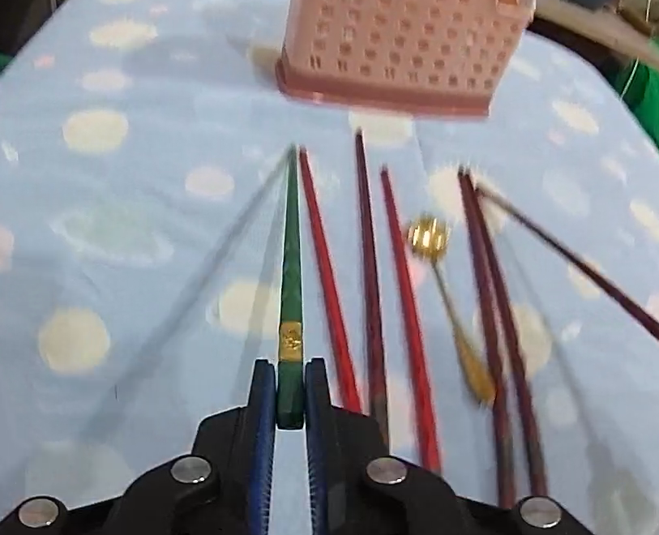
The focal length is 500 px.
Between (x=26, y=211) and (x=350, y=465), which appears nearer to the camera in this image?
(x=350, y=465)

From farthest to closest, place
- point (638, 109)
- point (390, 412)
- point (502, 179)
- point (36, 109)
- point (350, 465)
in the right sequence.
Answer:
point (638, 109), point (502, 179), point (36, 109), point (390, 412), point (350, 465)

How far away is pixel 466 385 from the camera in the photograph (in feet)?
0.811

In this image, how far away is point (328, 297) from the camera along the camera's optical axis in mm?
259

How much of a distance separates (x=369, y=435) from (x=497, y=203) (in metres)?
0.288

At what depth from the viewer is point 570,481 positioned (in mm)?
225

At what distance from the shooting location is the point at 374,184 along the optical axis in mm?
324

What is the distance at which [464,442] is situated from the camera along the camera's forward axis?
0.745ft

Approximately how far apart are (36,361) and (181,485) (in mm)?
171

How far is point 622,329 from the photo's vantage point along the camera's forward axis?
0.978ft

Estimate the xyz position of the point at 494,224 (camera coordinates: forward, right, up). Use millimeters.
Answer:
(328, 114, 28)

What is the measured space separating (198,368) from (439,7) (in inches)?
11.26

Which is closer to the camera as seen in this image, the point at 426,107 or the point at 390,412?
the point at 390,412

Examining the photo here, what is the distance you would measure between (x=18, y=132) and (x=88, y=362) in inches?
7.13

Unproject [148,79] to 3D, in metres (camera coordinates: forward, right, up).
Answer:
(0.342, -0.136, 0.142)

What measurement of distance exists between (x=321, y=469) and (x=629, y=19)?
114.5 cm

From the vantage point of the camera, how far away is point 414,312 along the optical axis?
0.867 feet

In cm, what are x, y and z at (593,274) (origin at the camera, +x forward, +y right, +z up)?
(32.3, 19.0, -0.7)

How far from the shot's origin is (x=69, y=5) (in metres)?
0.402

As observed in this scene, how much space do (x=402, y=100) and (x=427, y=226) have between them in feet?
0.433

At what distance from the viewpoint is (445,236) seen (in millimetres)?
298

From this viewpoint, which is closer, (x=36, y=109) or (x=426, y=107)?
(x=36, y=109)

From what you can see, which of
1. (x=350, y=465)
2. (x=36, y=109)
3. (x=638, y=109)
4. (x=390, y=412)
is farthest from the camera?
(x=638, y=109)
